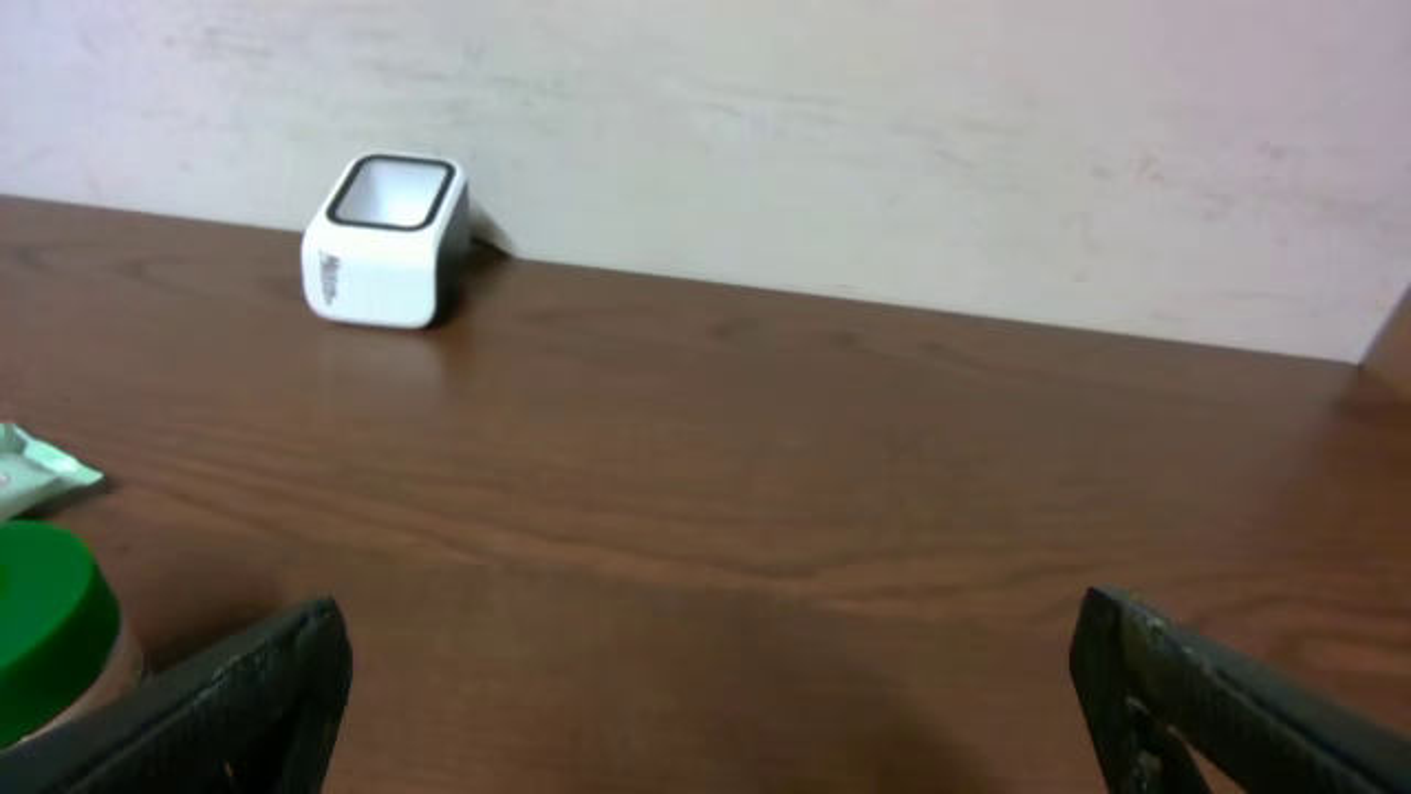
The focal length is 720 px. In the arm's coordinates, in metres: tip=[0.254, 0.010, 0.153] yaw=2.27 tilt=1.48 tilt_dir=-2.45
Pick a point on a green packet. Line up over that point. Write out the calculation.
Green packet: pixel (40, 473)
Going straight down, the gripper lands: below the picture
Gap right in the picture ≈ -0.280 m
Gap up in the picture ≈ 0.187 m
Picture right, in the arm's axes = (cos(yaw), sin(yaw)) = (cos(2.27), sin(2.27)) = (-0.644, 0.765)
Picture up, in the arm's axes = (-sin(yaw), cos(yaw)) = (-0.765, -0.644)
Move = gap right × picture right + gap up × picture up = -0.280 × (-0.644, 0.765) + 0.187 × (-0.765, -0.644) = (0.037, -0.335) m
Goal = tip + move = (0.254, 0.010) + (0.037, -0.335) = (0.291, -0.325) m
Distance to move = √(0.037² + (-0.335)²) = 0.337 m
Lined up to begin with (within 0.02 m)? 0.337 ≥ 0.02, so no
